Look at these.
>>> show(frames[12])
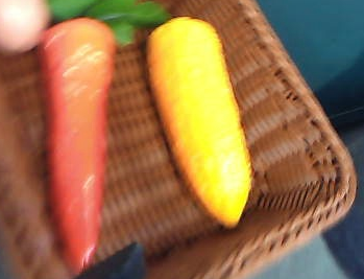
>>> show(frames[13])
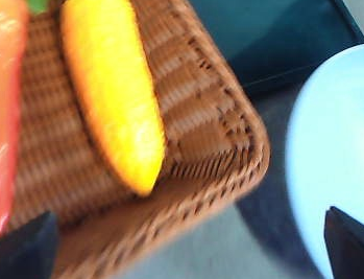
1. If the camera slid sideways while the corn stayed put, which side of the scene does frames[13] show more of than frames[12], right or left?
Right.
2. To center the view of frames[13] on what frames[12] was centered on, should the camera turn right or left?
Left.
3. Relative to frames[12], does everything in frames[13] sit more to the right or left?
Left.
